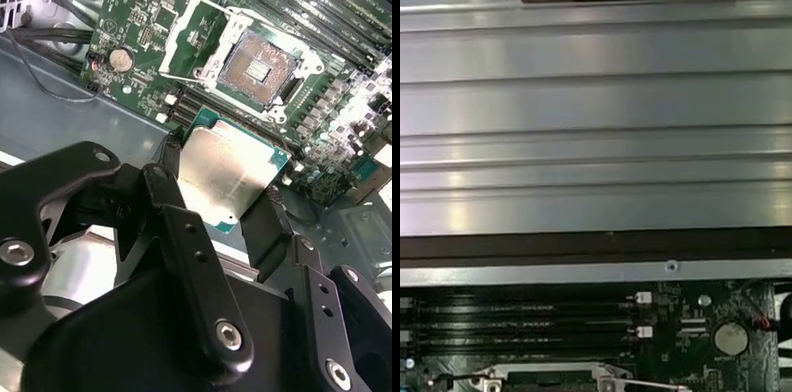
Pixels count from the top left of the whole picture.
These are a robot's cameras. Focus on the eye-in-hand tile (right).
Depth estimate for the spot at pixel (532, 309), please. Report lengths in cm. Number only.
33

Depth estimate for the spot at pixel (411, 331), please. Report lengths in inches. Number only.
12

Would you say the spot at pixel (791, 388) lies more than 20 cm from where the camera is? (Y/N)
Y

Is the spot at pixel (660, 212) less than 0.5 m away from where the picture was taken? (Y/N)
Y

